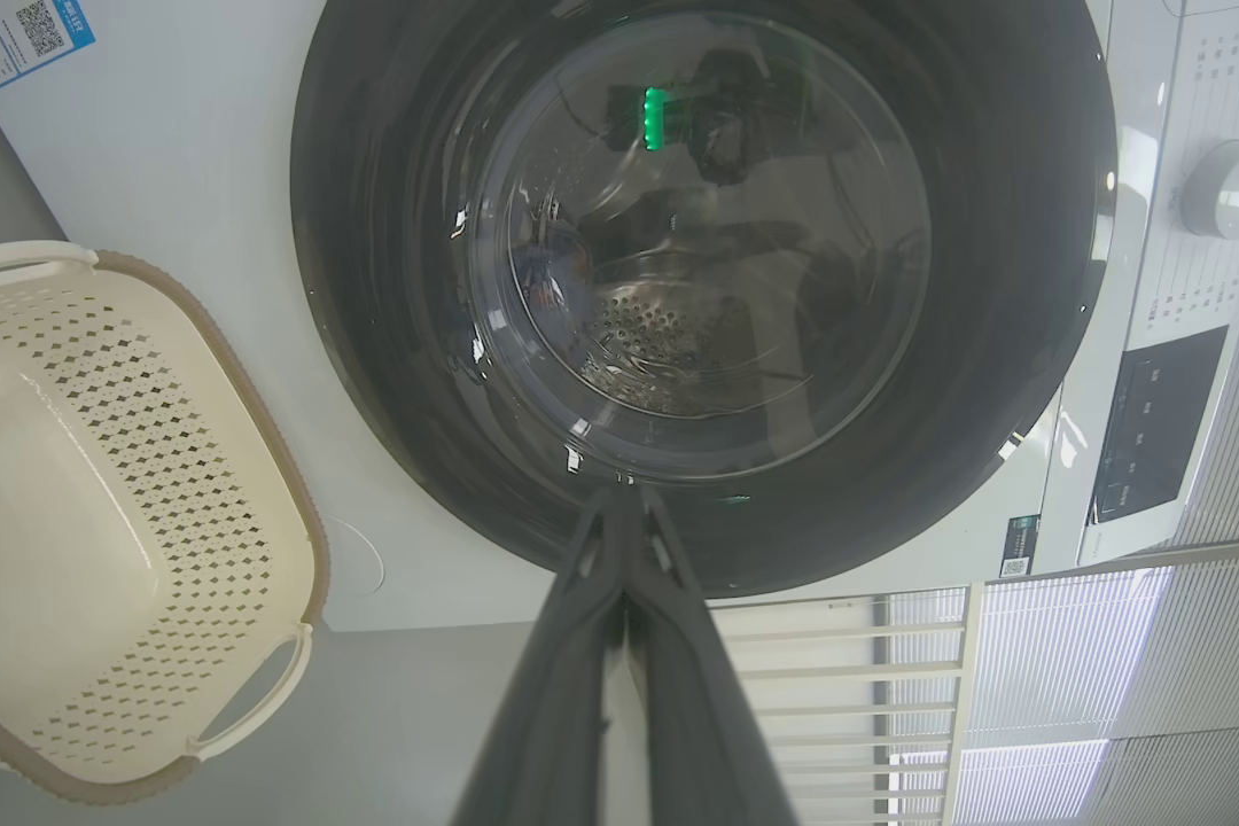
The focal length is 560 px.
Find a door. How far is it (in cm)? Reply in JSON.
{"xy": [997, 286], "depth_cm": 31.4}
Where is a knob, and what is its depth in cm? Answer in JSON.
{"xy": [1238, 191], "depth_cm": 29.4}
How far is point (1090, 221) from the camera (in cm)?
29.6
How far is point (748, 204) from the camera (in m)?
0.363
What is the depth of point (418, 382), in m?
0.373
